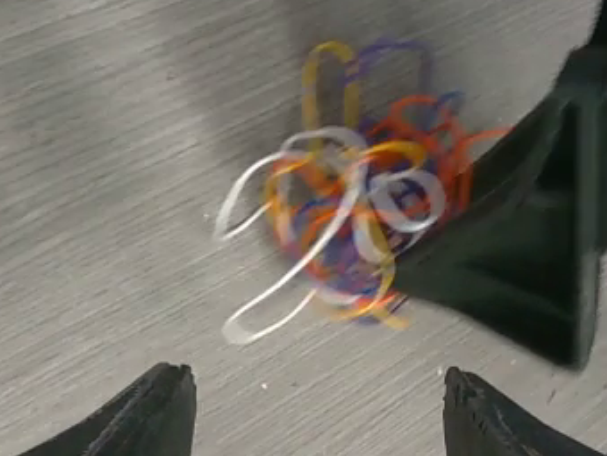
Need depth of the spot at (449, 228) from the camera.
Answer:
0.232 meters
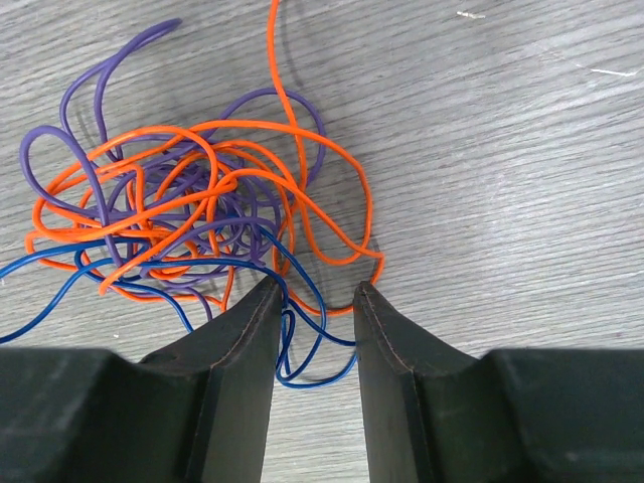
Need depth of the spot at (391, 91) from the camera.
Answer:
0.127 meters
